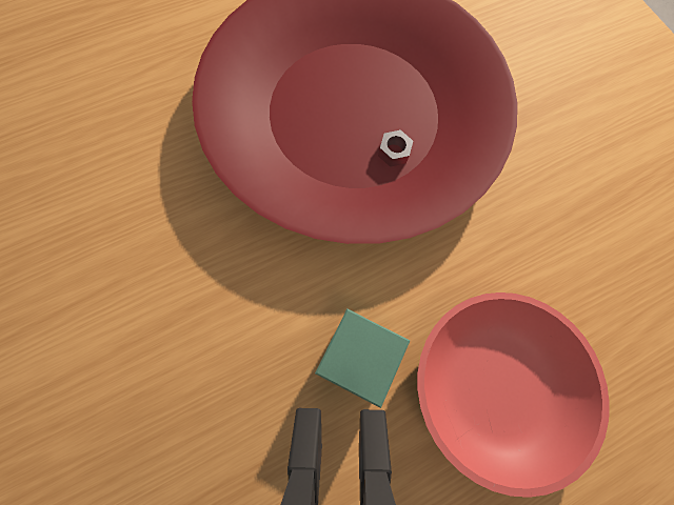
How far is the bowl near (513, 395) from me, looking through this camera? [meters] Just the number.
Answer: 0.179
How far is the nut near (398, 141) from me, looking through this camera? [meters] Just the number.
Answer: 0.211
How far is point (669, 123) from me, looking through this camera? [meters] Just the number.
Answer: 0.230
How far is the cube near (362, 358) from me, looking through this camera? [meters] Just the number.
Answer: 0.157
